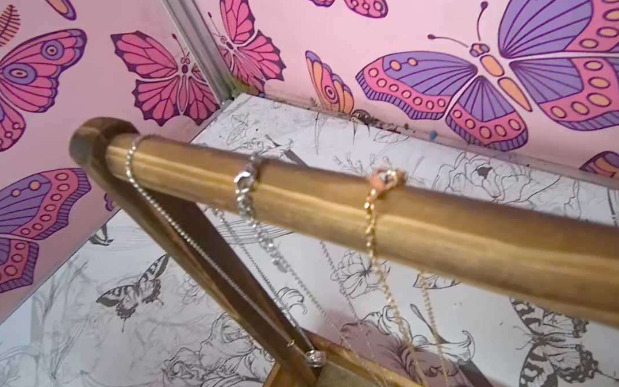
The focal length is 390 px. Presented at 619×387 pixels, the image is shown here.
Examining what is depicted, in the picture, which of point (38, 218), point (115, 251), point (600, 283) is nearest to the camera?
point (600, 283)

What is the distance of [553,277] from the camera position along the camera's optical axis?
66 millimetres

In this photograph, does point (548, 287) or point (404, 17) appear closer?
point (548, 287)

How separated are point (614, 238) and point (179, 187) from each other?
11.5 centimetres

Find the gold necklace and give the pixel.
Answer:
(370, 229)

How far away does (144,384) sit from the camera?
0.377 m

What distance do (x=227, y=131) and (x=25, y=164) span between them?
10.11 inches

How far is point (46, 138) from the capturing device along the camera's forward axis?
1.803 ft

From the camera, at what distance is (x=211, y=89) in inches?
27.65

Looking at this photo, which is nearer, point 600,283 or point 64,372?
point 600,283

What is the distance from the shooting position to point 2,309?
56.8 centimetres

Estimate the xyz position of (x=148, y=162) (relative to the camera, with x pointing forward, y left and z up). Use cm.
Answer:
(13.6, 5.3, 1.0)

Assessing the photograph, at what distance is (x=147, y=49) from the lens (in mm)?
613

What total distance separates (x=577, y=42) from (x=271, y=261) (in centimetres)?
34.0

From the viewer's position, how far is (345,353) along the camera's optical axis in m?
0.287

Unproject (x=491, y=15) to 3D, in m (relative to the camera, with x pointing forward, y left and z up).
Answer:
(0.334, -0.165, 0.150)

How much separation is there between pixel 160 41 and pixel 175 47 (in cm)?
2.5

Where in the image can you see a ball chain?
(130, 165)

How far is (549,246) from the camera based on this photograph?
0.218 ft
